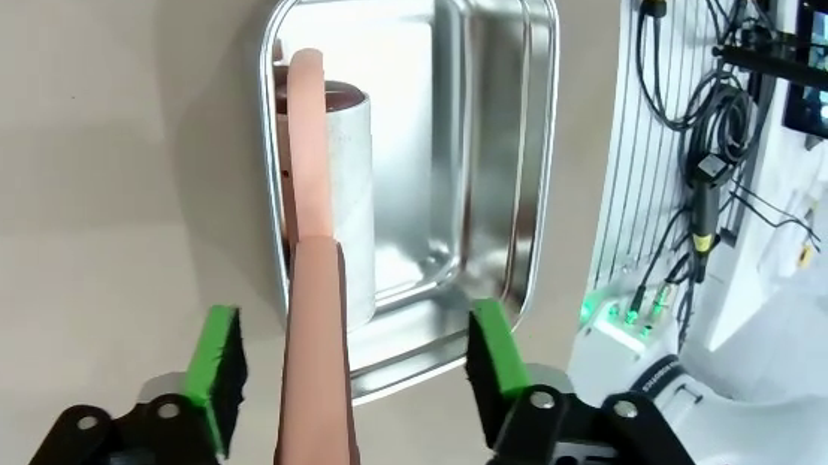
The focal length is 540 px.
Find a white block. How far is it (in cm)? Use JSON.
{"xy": [350, 172], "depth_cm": 20.1}
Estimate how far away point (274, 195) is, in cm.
18.2
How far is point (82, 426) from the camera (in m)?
0.09
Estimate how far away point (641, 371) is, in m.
0.56
